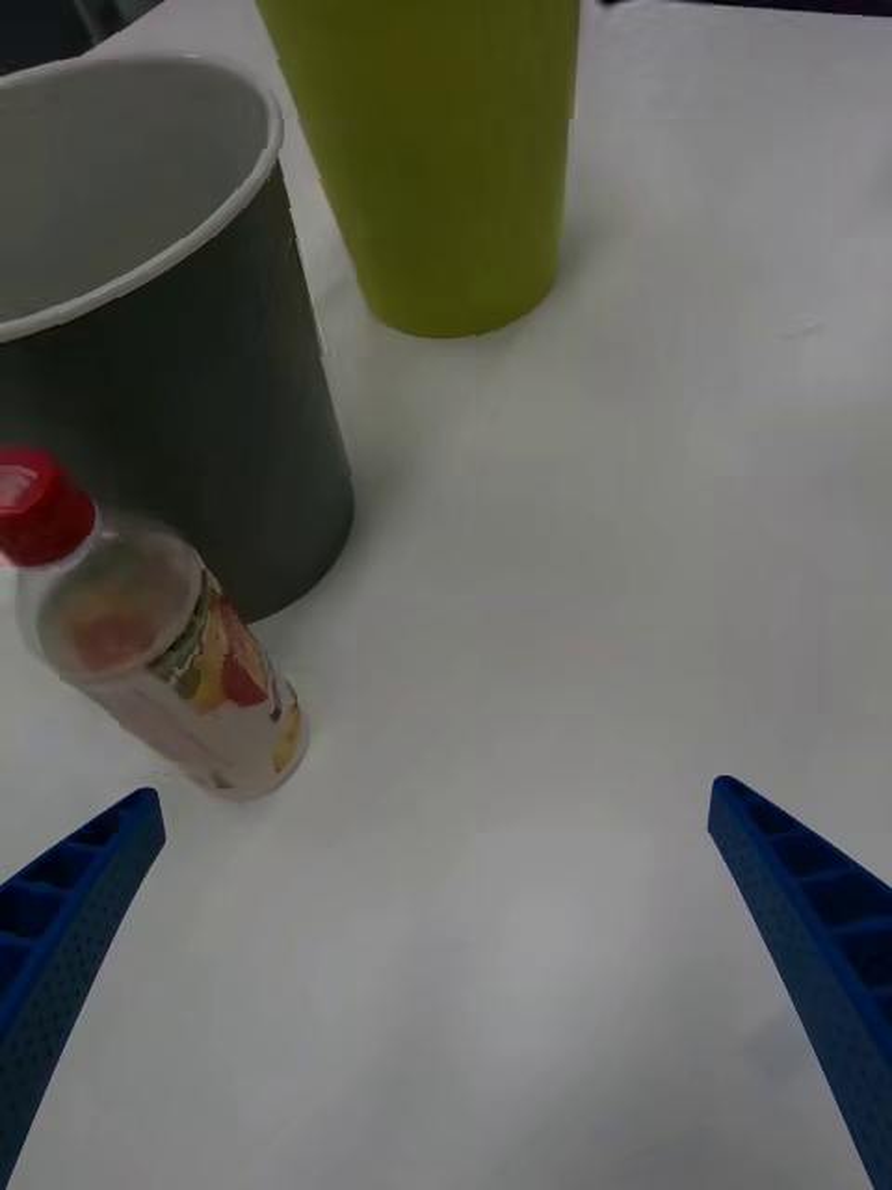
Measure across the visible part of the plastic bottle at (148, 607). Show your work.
Physical size ≈ 6.5 cm
Edge pixels: (84, 691), (193, 550)
Size in the image = √((193 − 84)² + (691 − 550)²) = 178 px
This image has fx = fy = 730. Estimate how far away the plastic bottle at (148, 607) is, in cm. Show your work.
Distance from the camera = focal length × physical size ÷ size in the image = 730 × 6.5 ÷ 178 = 26.7 cm
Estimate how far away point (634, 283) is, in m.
0.54
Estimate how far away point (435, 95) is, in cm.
39.3
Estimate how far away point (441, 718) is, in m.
0.39
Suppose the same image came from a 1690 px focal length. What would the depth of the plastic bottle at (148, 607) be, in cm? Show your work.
Distance from the camera = focal length × physical size ÷ size in the image = 1690 × 6.5 ÷ 178 = 61.7 cm
